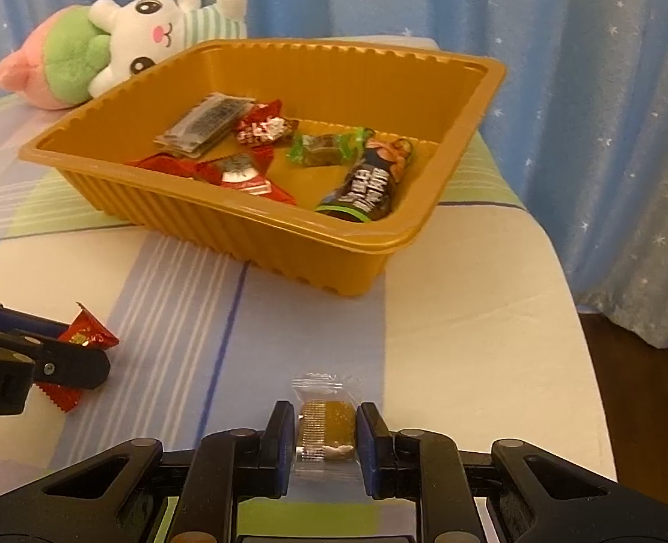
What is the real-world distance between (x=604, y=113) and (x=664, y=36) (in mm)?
227

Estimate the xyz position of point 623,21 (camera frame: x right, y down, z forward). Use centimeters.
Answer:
(42.8, -38.0, 49.0)

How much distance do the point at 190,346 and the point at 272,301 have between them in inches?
1.85

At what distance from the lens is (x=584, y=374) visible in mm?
180

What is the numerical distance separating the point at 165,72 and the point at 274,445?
1.124 feet

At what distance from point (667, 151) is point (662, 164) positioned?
35mm

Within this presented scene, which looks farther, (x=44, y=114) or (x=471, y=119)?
(x=44, y=114)

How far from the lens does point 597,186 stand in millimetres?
689

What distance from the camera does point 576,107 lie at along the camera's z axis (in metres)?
0.66

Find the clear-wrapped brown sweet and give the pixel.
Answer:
(324,425)

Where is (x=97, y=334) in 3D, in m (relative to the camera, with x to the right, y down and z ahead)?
(-0.112, 0.028, 0.191)

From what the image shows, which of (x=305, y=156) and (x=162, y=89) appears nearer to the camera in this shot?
(x=305, y=156)

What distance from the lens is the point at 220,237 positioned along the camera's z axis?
0.746 ft

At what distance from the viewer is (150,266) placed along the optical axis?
25.3 cm

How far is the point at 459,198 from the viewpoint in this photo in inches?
10.81

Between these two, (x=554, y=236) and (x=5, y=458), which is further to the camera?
(x=554, y=236)

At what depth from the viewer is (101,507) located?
0.06 meters

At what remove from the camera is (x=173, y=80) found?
0.34 metres
